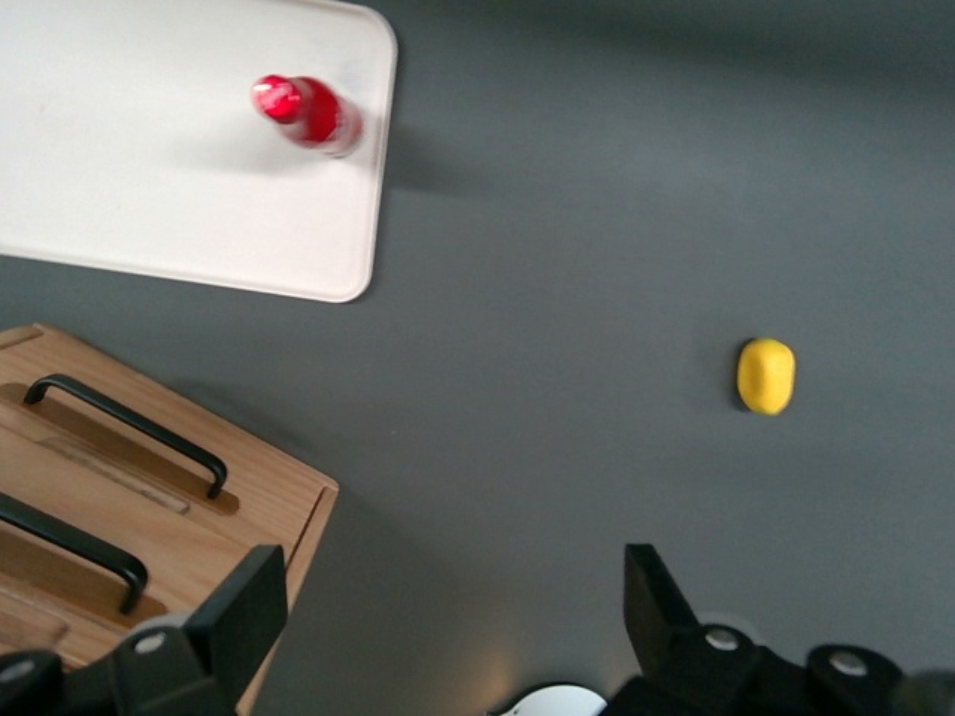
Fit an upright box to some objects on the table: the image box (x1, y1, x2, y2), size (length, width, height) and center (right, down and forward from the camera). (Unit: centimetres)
1. yellow lemon: [737, 337, 795, 416], [7.7, 4.5, 4.7], [30.1, 1.5, 60.0] cm

